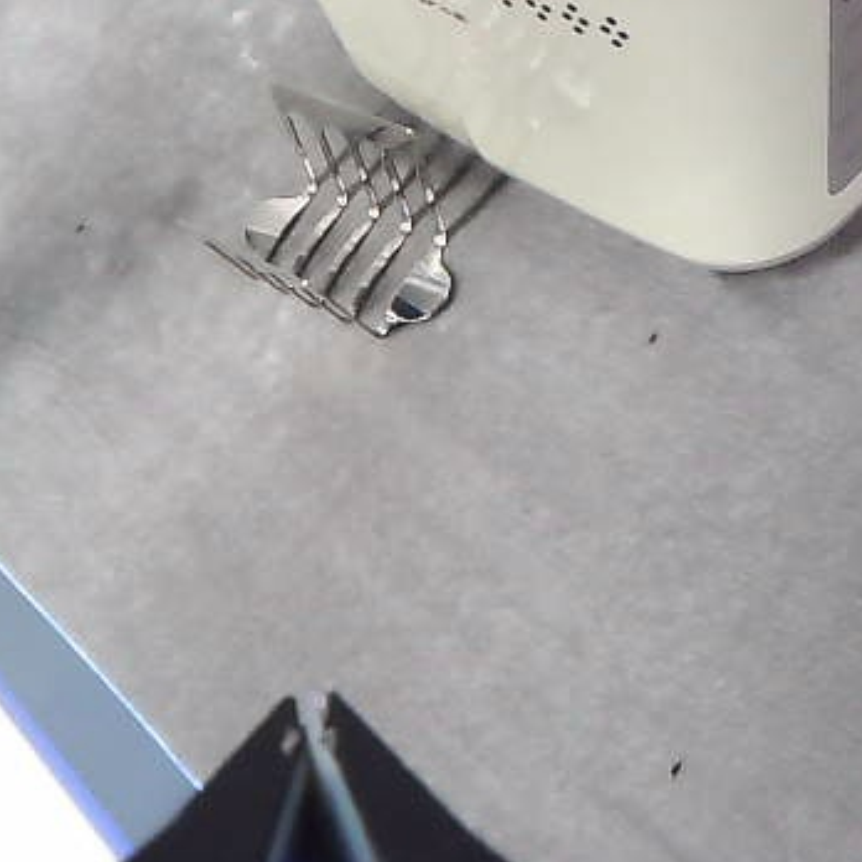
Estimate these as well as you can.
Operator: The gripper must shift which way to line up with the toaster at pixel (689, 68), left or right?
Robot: right
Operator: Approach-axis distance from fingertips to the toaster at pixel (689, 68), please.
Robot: about 9.2 in
